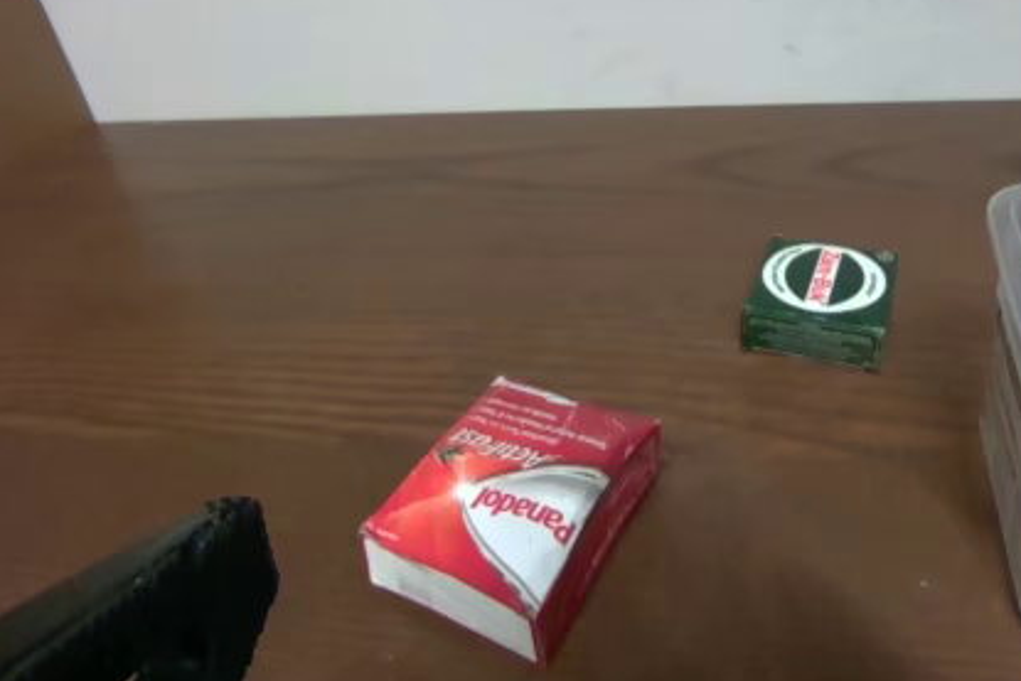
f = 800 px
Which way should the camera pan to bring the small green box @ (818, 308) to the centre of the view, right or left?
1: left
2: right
2

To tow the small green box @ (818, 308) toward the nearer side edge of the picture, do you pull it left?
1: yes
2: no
2

